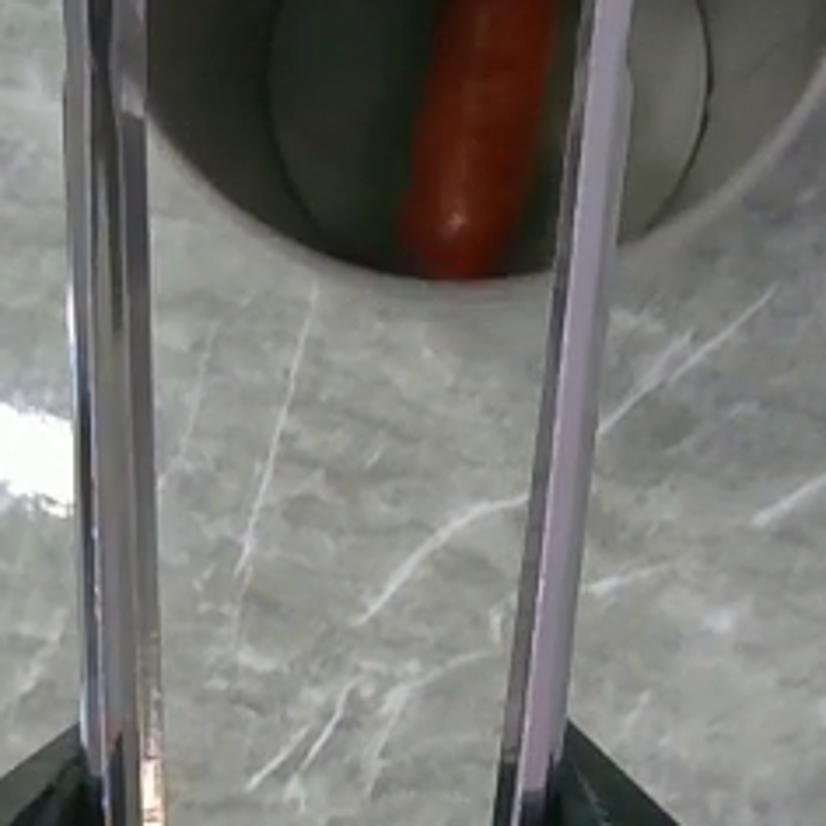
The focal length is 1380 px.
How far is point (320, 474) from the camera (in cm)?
35.4
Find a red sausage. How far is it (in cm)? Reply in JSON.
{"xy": [481, 68], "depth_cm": 31.2}
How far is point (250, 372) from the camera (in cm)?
35.1
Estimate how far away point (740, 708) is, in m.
0.356
